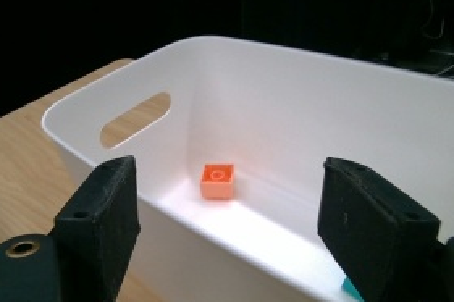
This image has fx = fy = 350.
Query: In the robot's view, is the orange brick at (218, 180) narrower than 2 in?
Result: yes
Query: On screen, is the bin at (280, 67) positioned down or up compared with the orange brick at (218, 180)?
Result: up
